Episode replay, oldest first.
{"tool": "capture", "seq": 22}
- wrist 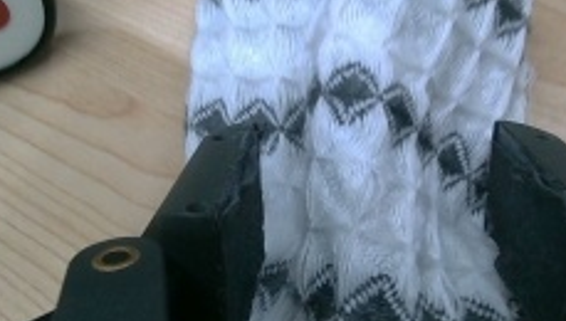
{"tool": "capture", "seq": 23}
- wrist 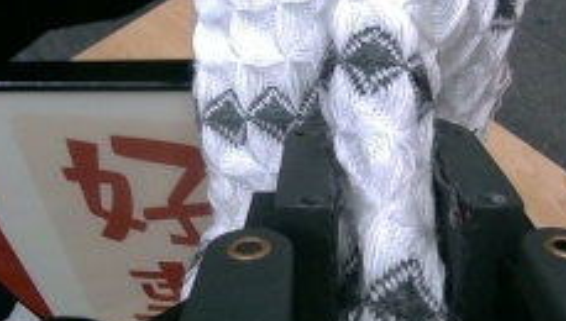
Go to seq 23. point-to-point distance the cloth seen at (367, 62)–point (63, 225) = 13.7 cm
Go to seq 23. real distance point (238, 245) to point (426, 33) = 4.3 cm
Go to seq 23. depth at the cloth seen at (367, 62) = 7.7 cm
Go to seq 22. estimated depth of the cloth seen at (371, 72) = 9.1 cm
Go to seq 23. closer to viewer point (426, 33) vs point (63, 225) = Point (426, 33)
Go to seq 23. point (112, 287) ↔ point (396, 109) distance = 15.1 cm
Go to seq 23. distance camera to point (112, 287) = 19.7 cm
